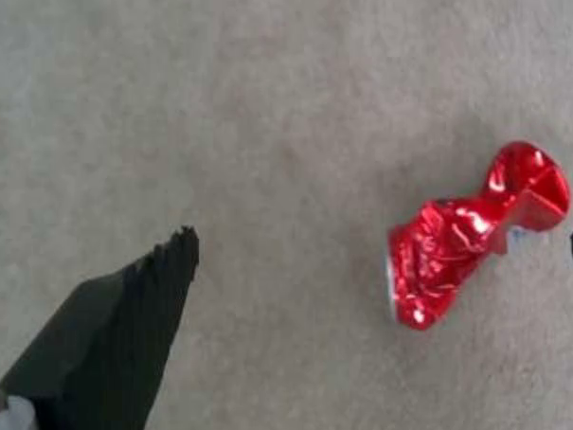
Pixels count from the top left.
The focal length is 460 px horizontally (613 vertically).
As far as I can tell, the surface at column 469, row 397 is 31.9 cm from the camera.
The depth of the surface at column 517, row 48 is 35.1 cm.
Of the surface at column 554, row 172 and the surface at column 337, row 196, nearest the camera position is the surface at column 554, row 172.
The Euclidean distance from the surface at column 517, row 48 to the surface at column 224, row 275 measures 26.9 cm.
Looking through the camera, the surface at column 308, row 314 is about 35.7 cm away.
In this image, the depth of the surface at column 82, row 88 is roughly 43.6 cm.
Straight-line distance, the surface at column 469, row 397 to the surface at column 82, row 88: 37.7 cm.
